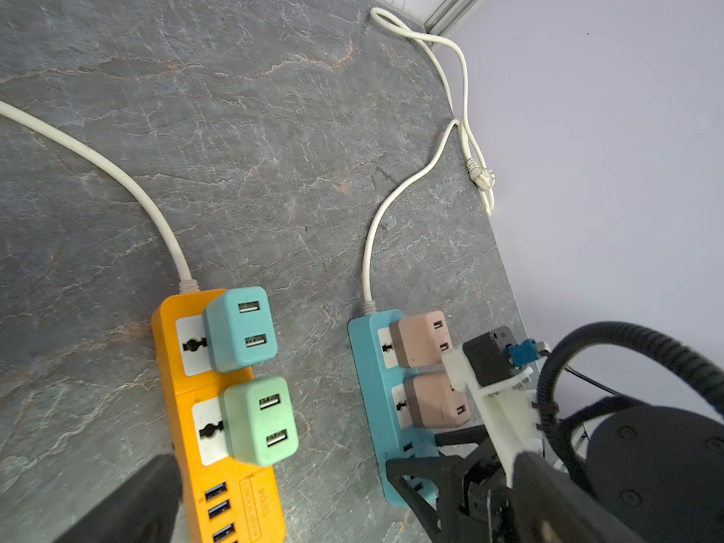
Input: Looking at this frame, how far are the fingertips from the blue plastic power strip at pixel x=376, y=383?
Output: 8.3 in
Input: Looking at this frame, how far are the fingertips from the orange plastic power strip at pixel x=227, y=496?
Output: 5.6 in
